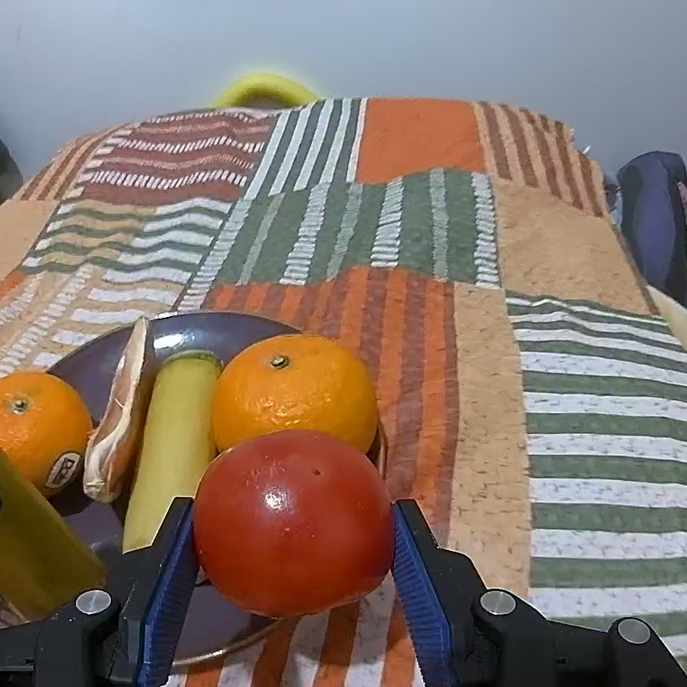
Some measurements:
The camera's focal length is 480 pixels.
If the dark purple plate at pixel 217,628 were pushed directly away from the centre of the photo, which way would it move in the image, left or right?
Left.
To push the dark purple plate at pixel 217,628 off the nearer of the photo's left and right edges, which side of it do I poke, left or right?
Right.
